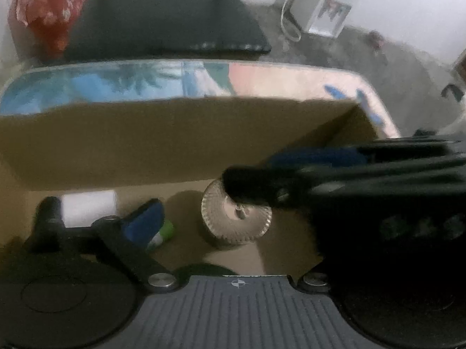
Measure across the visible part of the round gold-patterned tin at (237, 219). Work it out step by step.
True size: about 5.4 cm
Edge pixels: (202, 198), (263, 235)
Size in the image = sqrt((263 - 202)^2 + (235 - 198)^2) = 71 px
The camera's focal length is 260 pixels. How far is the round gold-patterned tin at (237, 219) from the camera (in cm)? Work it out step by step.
Depth = focal length * true size / size in the image = 260 * 5.4 / 71 = 19.8 cm
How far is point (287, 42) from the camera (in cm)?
125.8
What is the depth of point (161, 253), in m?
0.199
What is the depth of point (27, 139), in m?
0.138
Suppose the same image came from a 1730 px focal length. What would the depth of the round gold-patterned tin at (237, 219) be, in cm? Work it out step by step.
Depth = focal length * true size / size in the image = 1730 * 5.4 / 71 = 131.6 cm
